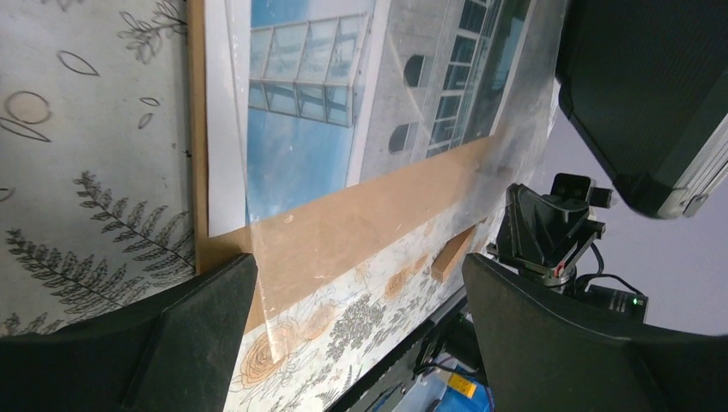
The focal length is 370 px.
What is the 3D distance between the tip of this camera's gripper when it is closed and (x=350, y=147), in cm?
5.6

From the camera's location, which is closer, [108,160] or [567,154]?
[108,160]

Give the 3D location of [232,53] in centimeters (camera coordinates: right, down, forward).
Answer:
(-4.0, -4.6, 10.9)

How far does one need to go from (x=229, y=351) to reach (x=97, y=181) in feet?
0.21

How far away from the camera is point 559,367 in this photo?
0.250 feet

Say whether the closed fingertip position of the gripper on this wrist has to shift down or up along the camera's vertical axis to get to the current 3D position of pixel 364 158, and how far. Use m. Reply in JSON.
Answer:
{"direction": "up", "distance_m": 0.045}

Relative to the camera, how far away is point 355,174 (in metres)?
0.19

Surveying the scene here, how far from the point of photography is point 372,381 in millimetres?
393

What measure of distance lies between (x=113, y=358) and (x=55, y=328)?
2.37 inches

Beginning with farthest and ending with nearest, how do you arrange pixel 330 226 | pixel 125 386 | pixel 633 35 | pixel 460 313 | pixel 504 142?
pixel 460 313 > pixel 504 142 > pixel 633 35 > pixel 330 226 > pixel 125 386

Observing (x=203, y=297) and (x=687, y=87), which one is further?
(x=687, y=87)

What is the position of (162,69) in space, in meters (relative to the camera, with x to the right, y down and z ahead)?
(-0.055, -0.038, 0.099)

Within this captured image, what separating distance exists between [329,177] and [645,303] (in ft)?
1.20

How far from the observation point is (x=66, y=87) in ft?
0.28

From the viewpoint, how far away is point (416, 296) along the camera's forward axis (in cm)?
39.2

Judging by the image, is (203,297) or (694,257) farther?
(694,257)

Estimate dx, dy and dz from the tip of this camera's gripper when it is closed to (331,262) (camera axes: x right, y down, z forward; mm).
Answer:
(-17, 11, 60)

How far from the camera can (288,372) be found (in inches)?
9.06

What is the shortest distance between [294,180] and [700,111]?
0.951ft

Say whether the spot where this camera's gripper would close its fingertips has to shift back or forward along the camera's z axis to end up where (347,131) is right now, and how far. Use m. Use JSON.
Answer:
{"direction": "forward", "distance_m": 0.020}

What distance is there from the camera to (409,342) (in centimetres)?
46.8

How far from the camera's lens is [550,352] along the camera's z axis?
0.261 ft

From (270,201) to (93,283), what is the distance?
64mm

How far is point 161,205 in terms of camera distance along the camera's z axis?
0.12 meters

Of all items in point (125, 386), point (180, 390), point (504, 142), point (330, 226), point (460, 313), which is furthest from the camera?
point (460, 313)

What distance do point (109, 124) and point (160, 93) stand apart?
0.02 meters

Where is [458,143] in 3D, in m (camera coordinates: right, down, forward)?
(0.074, -0.053, 0.293)
